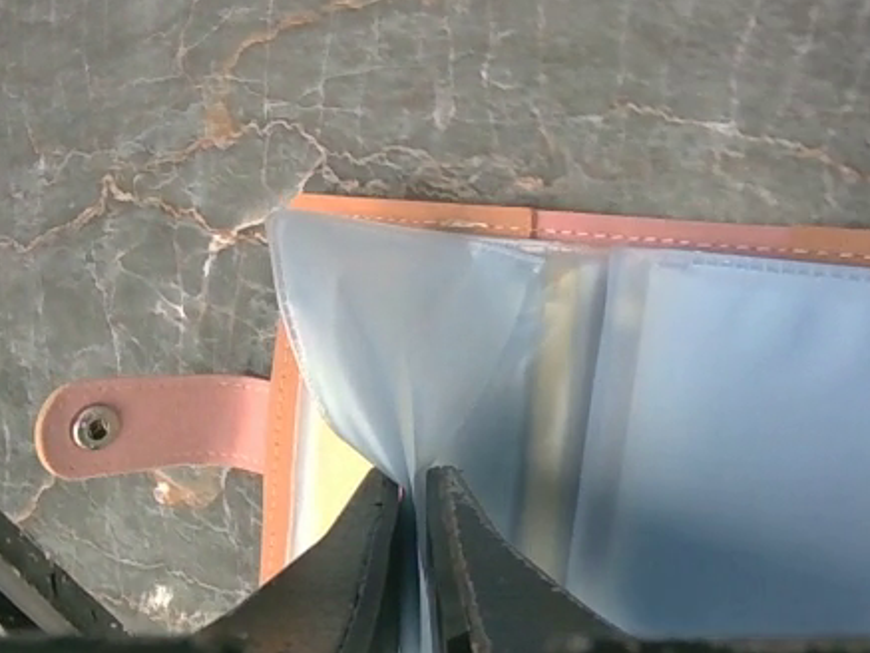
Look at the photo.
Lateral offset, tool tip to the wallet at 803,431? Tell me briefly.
Taken left-right from the claw, the wallet at 803,431 is located 5.5cm to the right.

